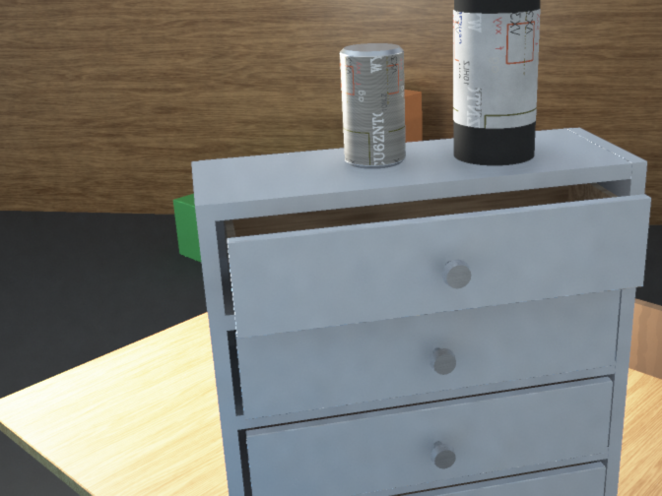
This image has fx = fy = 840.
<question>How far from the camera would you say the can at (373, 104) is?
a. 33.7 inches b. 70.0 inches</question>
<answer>a</answer>
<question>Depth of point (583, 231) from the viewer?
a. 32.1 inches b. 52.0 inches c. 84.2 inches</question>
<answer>a</answer>
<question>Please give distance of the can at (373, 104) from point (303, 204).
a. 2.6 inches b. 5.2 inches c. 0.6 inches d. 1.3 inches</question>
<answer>b</answer>
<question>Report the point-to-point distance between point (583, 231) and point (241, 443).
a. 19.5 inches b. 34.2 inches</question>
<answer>a</answer>
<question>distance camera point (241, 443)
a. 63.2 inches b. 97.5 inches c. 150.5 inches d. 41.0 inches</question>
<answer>d</answer>
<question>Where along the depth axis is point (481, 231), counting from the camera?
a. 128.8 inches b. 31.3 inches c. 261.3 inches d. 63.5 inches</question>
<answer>b</answer>
